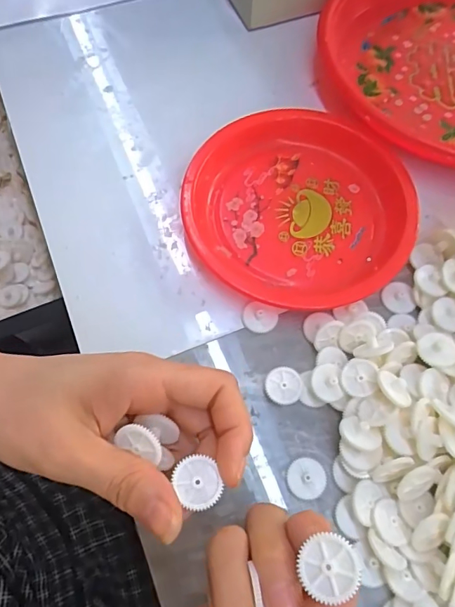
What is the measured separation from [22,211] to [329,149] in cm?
31.7

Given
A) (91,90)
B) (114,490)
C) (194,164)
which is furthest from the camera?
(91,90)

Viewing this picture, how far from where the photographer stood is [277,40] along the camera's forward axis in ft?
1.296

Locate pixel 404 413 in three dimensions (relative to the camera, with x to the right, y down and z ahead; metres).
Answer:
(0.095, 0.059, 0.243)

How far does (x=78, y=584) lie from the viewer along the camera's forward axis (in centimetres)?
31.2

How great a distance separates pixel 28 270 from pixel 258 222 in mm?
258

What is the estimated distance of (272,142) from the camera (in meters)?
0.333

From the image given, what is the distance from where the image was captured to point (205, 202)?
1.005 feet

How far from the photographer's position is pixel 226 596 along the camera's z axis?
171mm

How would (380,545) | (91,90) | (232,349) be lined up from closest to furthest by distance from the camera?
(380,545) < (232,349) < (91,90)

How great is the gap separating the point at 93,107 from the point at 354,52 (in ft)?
0.696

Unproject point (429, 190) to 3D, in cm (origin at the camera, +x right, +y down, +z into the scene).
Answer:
(16.6, -9.3, 37.3)

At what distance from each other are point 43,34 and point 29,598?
415mm

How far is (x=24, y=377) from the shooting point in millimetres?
198

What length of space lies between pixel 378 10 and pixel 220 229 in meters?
0.240

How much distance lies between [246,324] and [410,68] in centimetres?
25.5

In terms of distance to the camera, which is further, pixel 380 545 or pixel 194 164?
pixel 194 164

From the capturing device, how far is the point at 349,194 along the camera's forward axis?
323mm

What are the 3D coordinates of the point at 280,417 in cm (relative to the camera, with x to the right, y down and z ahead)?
(3.1, 6.6, 26.4)

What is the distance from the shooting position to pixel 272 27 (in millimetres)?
386

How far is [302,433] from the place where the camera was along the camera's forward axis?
0.261 meters

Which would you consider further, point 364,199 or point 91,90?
point 91,90

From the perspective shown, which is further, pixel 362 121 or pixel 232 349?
pixel 362 121
